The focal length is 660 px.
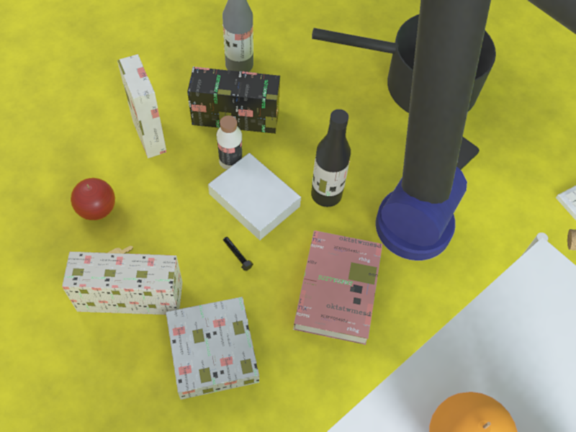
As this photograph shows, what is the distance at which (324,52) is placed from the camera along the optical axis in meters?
1.440

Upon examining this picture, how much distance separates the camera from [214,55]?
4.672ft

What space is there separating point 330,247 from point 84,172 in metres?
0.492

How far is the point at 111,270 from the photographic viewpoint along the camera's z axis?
3.422ft

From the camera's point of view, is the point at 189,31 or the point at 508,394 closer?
the point at 508,394

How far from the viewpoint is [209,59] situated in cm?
141.7

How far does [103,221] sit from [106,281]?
202 mm

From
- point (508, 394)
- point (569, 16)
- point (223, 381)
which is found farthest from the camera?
point (223, 381)

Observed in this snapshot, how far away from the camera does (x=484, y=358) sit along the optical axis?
1.796 ft

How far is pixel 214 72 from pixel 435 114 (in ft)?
1.677

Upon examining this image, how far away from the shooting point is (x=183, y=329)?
106.3 cm

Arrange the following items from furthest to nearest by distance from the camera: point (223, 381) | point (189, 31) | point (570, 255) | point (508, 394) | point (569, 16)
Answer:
1. point (189, 31)
2. point (570, 255)
3. point (223, 381)
4. point (569, 16)
5. point (508, 394)

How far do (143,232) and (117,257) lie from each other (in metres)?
0.145

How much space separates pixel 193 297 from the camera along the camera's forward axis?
3.721ft

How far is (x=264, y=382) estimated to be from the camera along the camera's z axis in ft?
3.490

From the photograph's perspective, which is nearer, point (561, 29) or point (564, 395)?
point (564, 395)

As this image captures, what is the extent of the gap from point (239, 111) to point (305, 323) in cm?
44.0

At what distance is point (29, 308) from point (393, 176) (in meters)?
0.703

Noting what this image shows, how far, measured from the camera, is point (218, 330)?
3.490ft

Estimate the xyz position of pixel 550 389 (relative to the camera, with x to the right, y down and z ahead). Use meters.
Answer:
(0.214, 0.142, 0.536)

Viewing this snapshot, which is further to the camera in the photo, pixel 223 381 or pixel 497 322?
pixel 223 381

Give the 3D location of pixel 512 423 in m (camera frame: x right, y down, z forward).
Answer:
(0.161, 0.149, 0.472)

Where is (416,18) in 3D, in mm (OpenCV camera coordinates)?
(264, -406, 1352)
